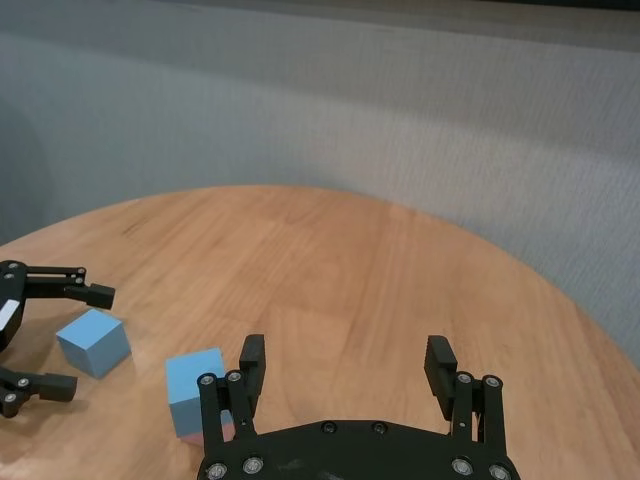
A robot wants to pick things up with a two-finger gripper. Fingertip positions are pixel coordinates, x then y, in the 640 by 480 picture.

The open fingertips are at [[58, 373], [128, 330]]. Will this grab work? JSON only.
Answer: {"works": true}

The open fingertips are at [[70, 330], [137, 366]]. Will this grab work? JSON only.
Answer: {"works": true}

